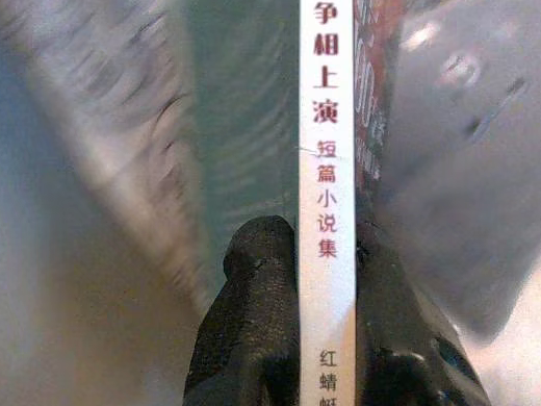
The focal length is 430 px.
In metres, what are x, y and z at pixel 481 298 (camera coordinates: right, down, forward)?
(0.174, 0.079, 0.344)

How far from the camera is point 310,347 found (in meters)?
0.065

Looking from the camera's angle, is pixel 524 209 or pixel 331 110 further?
pixel 524 209

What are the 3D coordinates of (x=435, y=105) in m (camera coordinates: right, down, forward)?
(0.120, -0.071, 0.304)

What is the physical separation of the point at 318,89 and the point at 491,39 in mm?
320

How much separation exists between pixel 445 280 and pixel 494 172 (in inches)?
3.67

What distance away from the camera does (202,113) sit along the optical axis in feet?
0.873

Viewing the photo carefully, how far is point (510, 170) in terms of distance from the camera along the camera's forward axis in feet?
1.055

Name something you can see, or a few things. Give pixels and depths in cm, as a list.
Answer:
- book (326, 144): 6.8 cm

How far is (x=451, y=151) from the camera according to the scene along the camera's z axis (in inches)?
12.16

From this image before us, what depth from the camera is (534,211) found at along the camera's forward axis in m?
0.337

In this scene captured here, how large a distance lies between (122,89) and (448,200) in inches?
9.43

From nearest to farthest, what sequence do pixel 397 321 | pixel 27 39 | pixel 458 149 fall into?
pixel 397 321 < pixel 27 39 < pixel 458 149

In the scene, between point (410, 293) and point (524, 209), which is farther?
point (524, 209)

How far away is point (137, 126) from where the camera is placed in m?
0.251

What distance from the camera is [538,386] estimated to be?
1.034ft

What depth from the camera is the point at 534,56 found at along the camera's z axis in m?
0.334
